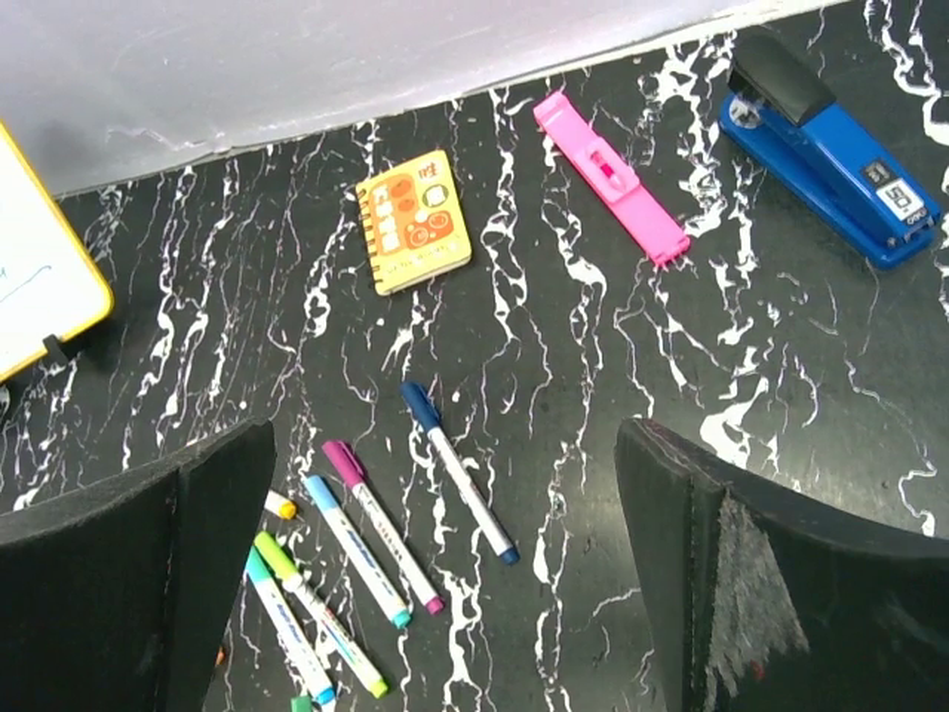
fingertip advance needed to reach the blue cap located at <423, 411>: 5.7 inches
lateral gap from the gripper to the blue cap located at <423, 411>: left by 1.0 inches
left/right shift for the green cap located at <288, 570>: left by 4.7 inches
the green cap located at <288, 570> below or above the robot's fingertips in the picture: below
